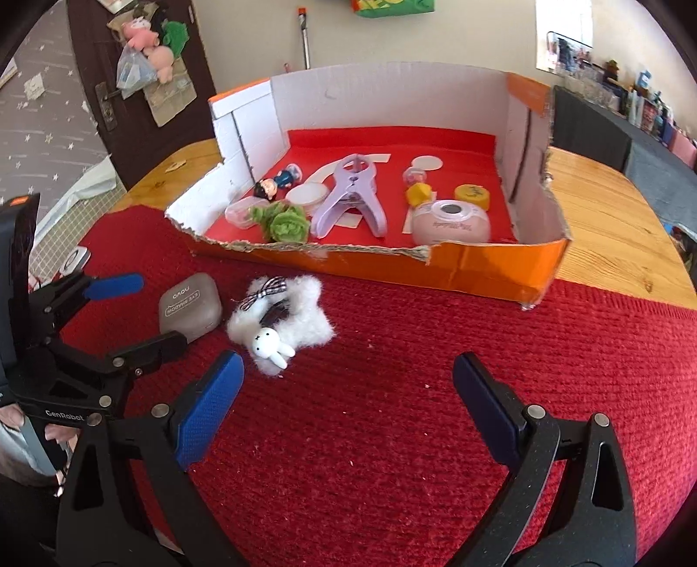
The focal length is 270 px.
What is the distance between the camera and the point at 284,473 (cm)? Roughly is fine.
Looks like 10 centimeters.

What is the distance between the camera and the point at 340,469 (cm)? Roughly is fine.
Looks like 10 centimeters.

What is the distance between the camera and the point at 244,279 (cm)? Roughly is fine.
Looks like 18 centimeters.

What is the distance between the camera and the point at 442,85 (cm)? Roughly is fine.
Looks like 21 centimeters.

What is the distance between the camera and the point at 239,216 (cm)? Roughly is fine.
Looks like 21 centimeters.

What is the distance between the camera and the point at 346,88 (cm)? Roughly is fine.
Looks like 25 centimeters.

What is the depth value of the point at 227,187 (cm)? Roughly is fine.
Somewhere near 24 centimeters.

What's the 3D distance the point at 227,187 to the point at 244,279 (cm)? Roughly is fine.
The distance is about 12 centimeters.

